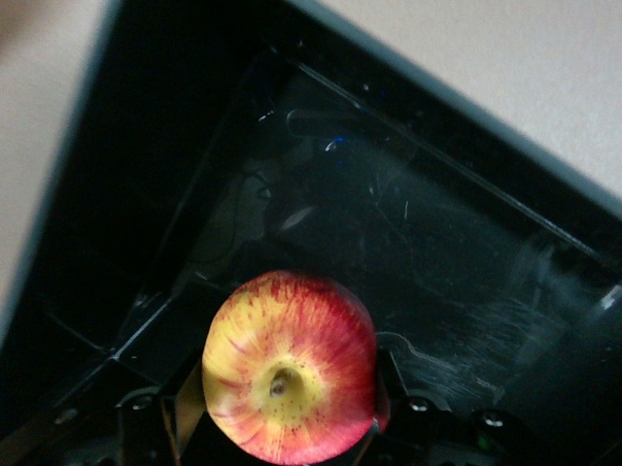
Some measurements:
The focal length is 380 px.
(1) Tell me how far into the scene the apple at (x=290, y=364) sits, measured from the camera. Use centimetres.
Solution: 13.3 cm.
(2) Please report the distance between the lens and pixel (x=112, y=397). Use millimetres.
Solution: 230 mm.
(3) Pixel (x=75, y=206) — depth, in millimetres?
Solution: 129 mm.
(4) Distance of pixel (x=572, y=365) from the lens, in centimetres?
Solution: 21.4 cm.
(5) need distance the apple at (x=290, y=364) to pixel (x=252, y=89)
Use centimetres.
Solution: 13.5 cm.
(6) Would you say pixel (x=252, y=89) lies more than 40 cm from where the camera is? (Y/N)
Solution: N.
